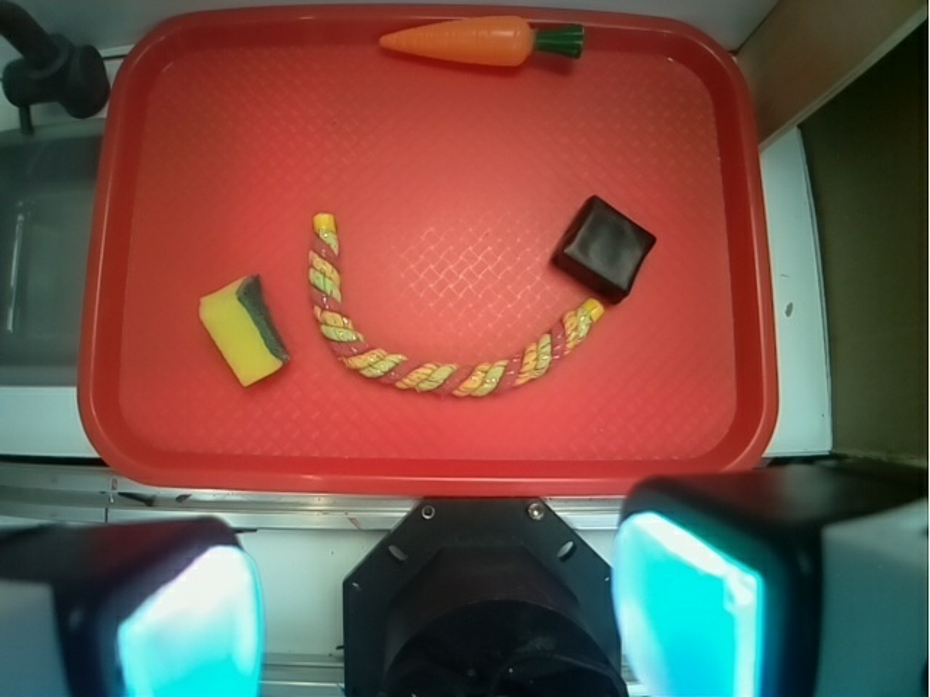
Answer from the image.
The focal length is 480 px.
Prompt: I'm curious how long the sponge @ (244, 328) is. In m, please.
Response: 0.053

Prompt: Set the gripper width for the block @ (603, 247): how wide is it, in m?
Response: 0.047

Prompt: Would you say the sponge @ (244, 328) is wider than 0.02 m?
Response: Yes

Prompt: Estimate the camera's range to the carrot @ (480, 38). In m, please.
Response: 0.293

Prompt: From where this photo was taken, how far away is the sponge @ (244, 328), in m?
Response: 0.253

Prompt: distance from camera to the block @ (603, 247), in m?
Response: 0.275

